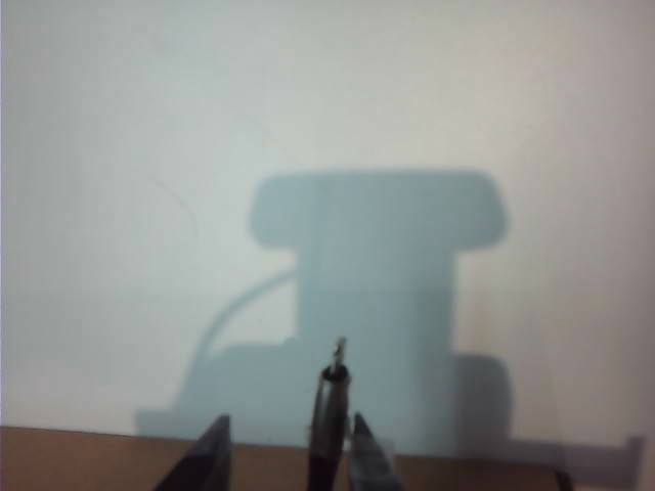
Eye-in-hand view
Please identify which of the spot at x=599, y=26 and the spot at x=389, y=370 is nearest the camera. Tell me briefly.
I'd say the spot at x=599, y=26.
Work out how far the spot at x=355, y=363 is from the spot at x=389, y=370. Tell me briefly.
~12 millimeters
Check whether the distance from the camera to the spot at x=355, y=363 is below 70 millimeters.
no
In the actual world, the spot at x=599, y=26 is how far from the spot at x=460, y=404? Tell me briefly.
Around 126 millimeters, point to point.
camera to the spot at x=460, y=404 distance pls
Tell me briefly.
163 millimeters.
